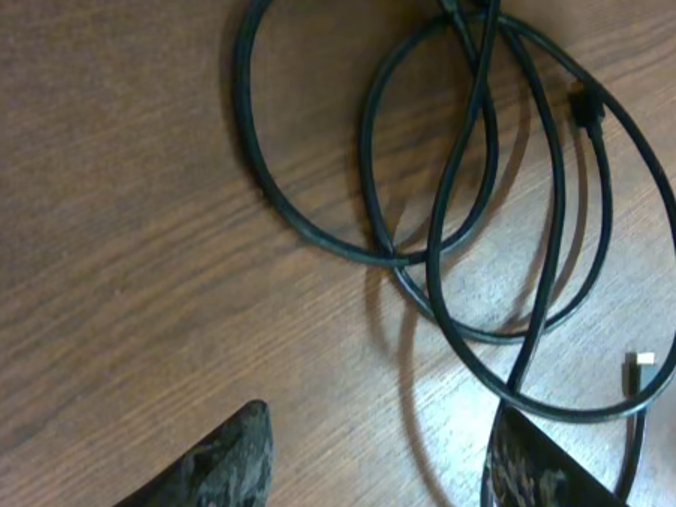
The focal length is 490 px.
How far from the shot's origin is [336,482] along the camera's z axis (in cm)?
18.8

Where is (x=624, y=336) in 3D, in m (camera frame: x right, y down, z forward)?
(0.166, 0.048, 0.264)

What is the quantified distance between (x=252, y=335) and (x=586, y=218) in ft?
0.630

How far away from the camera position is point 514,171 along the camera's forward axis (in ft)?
0.779

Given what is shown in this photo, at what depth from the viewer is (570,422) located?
0.737 feet

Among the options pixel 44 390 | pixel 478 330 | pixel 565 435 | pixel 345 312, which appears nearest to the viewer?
pixel 44 390

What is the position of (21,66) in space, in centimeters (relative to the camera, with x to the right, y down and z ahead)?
(-9.5, -5.6, 15.8)

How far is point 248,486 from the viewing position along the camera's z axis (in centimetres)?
7.7

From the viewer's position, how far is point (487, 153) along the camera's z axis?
22.8 cm

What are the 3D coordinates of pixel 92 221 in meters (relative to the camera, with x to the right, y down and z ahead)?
(-0.077, -0.010, 0.162)

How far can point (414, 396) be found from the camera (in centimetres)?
20.5

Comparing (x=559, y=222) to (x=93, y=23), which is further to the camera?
(x=559, y=222)

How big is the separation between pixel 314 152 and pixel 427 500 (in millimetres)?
154

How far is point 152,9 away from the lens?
17.4 centimetres

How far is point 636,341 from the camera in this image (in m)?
0.269

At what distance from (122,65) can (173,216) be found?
52mm

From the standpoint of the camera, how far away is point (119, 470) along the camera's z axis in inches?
6.28

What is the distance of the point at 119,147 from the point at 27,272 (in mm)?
47

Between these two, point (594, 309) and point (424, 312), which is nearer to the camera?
point (424, 312)

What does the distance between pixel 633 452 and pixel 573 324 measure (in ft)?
0.291

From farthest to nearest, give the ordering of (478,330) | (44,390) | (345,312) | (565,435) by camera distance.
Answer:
(565,435)
(478,330)
(345,312)
(44,390)

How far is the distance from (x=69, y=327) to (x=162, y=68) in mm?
90

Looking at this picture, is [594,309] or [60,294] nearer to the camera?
[60,294]
